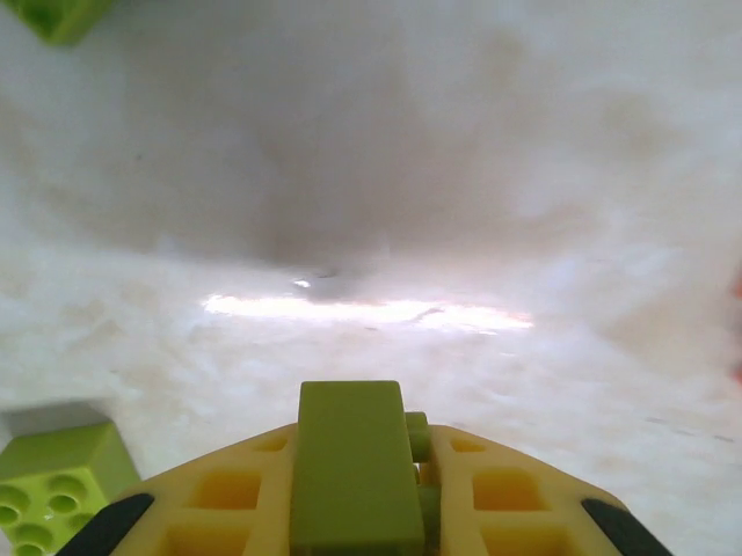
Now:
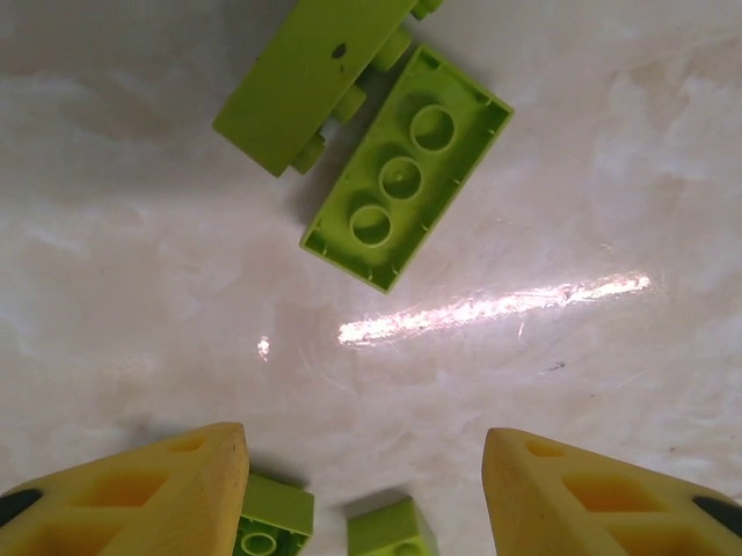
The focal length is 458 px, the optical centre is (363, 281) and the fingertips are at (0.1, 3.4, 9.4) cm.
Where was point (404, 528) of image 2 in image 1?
[71, 456]
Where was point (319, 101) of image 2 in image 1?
out of view
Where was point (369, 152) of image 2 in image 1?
out of view
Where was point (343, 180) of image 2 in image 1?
out of view
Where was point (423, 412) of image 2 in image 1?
[136, 295]
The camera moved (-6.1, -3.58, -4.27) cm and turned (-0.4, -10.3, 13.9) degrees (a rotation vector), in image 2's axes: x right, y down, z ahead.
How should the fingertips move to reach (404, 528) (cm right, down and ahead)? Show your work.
Same point in image 1: (71, 456)
Lens distortion: small
Corrected for the turn = (71, 456) rotated by (0.4, 10.3, -13.9) degrees = (220, 488)
Parallax in x = 220 - 404 = -184 px
Pixels from centre = 220 - 363 = -143 px
Depth = (focal length * move right - pixels from centre * move ahead) / parallax = (458 * (-6.1) - (-143) * (-4.27)) / (-184) = (-2793.8 - 610.61) / (-184) = -3404.41 / (-184) = 18.5 cm
Right of the camera = (x - centre x) * depth / focal length = (404 - 363) * 18.5 / 458 = 1.7 cm
Down from the camera = (y - centre y) * depth / focal length = (528 - 281) * 18.5 / 458 = 10.0 cm
Offset = (right, down, depth) - fingertips = (1.7, 10.0, 18.5) - (0.1, 3.4, 9.4) = (1.6, 6.6, 9.1) cm
Between the fingers? no
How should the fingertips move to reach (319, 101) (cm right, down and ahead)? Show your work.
Same point in image 1: out of view, so can't triangulate
Depth: about 10.2 cm
Right of the camera = (x - centre x) * depth / focal length = (319 - 363) * 10.2 / 458 = -1.0 cm
Down from the camera = (y - centre y) * depth / focal length = (101 - 281) * 10.2 / 458 = -4.0 cm
Offset = (right, down, depth) - fingertips = (-1.0, -4.0, 10.2) - (0.1, 3.4, 9.4) = (-1.1, -7.4, 0.8) cm
Between the fingers? no
